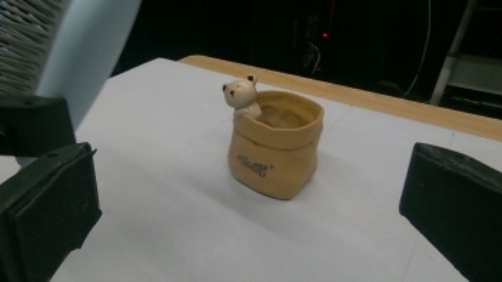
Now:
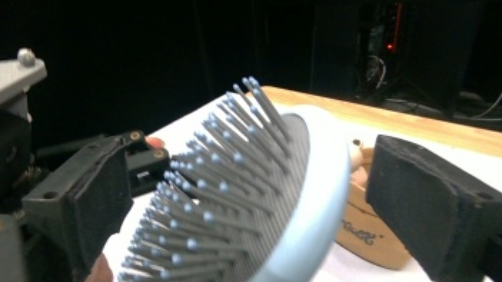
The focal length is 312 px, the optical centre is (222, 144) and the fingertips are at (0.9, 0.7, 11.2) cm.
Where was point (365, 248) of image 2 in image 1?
[259, 180]
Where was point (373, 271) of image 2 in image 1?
[266, 202]
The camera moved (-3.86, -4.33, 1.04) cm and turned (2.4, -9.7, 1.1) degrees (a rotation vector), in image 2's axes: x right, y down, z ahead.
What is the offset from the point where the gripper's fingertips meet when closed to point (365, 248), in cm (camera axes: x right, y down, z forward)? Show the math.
Match in image 1: (259, 180)
Lens distortion: small
Corrected for the turn = (259, 180) rotated by (-2.4, 9.7, -1.1) degrees = (315, 194)
Shift in y = 194 - 248 = -54 px
Pixels from centre = 194 - 144 = 50 px
Depth = (focal length × move down - pixels from centre × move ahead) / shift = (312 × (-4.33) - 50 × 1.04) / (-54) = (-1350.96 - 52) / (-54) = -1402.96 / (-54) = 26.0 cm
Right of the camera = (x - centre x) × depth / focal length = (365 - 222) × 26.0 / 312 = 11.9 cm
Down from the camera = (y - centre y) × depth / focal length = (248 - 144) × 26.0 / 312 = 8.7 cm
From the fingertips = (right, down, depth) - fingertips = (11.9, 8.7, 26.0) - (0.9, 0.7, 11.2) = (11.0, 8.0, 14.8) cm
Between the fingers? no
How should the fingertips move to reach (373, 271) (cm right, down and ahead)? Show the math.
Match in image 1: (266, 202)
Lens distortion: small
Corrected for the turn = (266, 202) rotated by (-2.4, 9.7, -1.1) degrees = (324, 217)
Shift in y = 217 - 271 = -54 px
Pixels from centre = 217 - 144 = 73 px
Depth = (focal length × move down - pixels from centre × move ahead) / shift = (312 × (-4.33) - 73 × 1.04) / (-54) = (-1350.96 - 75.92) / (-54) = -1426.88 / (-54) = 26.4 cm
Right of the camera ≈ 13.0 cm
Down from the camera ≈ 10.9 cm
From the fingertips = (right, down, depth) - fingertips = (13.0, 10.9, 26.4) - (0.9, 0.7, 11.2) = (12.1, 10.2, 15.2) cm
Between the fingers? no
